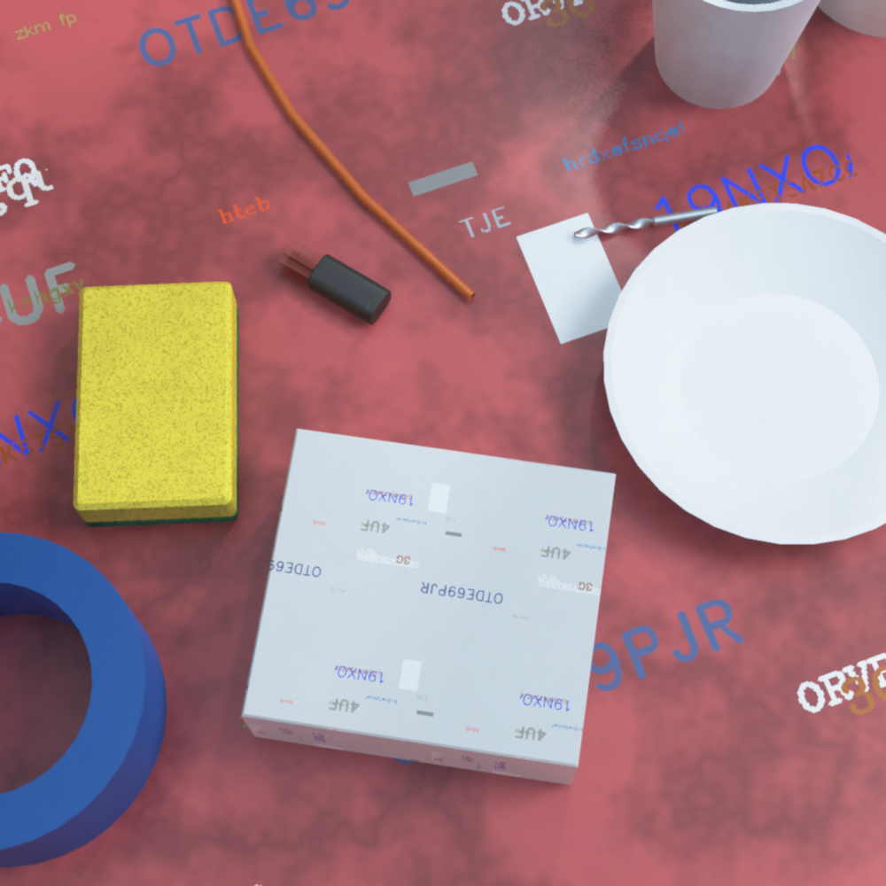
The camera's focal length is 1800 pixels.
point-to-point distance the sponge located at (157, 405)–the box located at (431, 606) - 13.5 centimetres.
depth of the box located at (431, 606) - 63.8 centimetres.
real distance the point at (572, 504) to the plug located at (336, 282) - 14.0 centimetres.
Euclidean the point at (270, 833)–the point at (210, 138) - 28.8 centimetres.
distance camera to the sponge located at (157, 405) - 68.4 centimetres.
